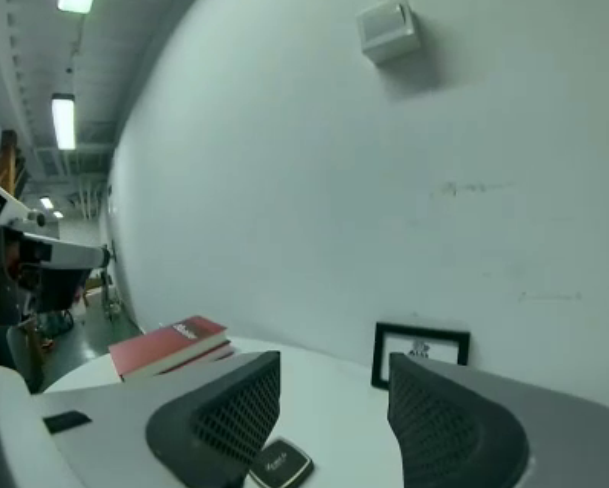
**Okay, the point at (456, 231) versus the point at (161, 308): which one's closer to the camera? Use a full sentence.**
In the comparison between the point at (456, 231) and the point at (161, 308), the closer to the camera is the point at (456, 231).

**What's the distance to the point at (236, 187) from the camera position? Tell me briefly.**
The point at (236, 187) is at a depth of 617 millimeters.

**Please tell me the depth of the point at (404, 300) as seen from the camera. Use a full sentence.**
The camera's distance to the point at (404, 300) comes out to 348 millimeters.

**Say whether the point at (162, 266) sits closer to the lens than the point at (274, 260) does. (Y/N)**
N

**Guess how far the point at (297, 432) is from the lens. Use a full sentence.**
From the look of it, the point at (297, 432) is 284 millimeters from the camera.

